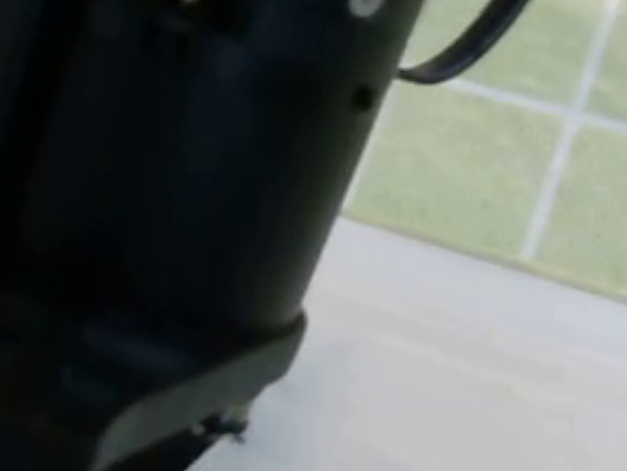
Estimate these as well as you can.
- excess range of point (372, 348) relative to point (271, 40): 5 inches
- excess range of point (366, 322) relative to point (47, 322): 6 inches
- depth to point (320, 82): 7 inches
